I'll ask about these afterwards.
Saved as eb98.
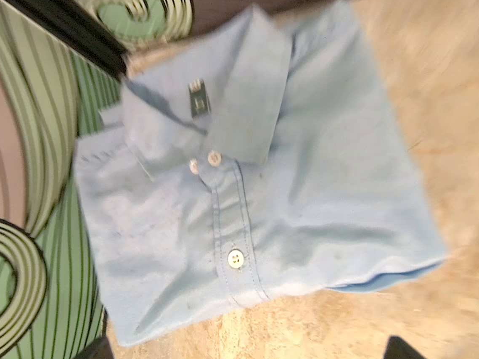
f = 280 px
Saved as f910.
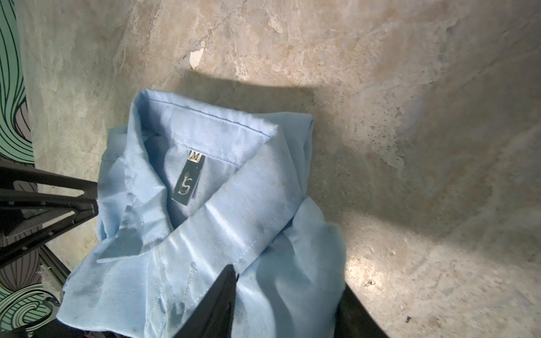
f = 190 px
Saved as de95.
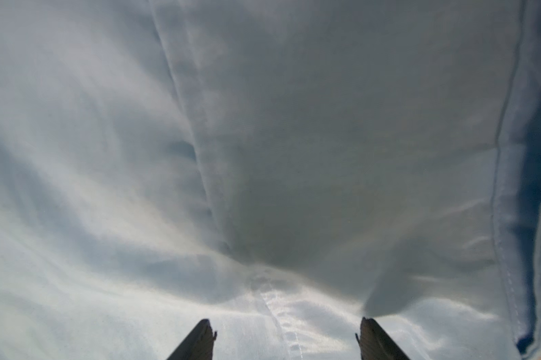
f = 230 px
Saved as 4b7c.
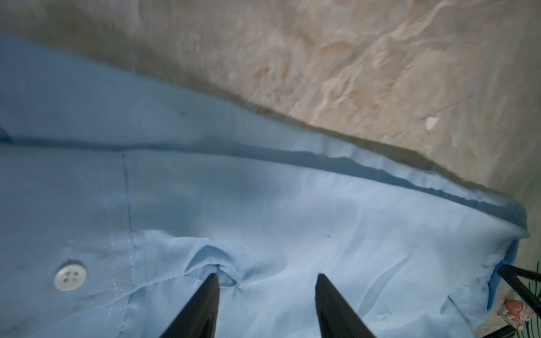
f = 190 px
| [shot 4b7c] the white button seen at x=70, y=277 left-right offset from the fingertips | left: 11.3 centimeters |
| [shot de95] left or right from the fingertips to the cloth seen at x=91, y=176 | left |
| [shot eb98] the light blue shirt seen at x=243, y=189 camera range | 21.4 centimeters |
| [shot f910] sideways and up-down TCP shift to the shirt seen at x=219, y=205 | left: 3.3 centimeters, then up: 1.8 centimeters |
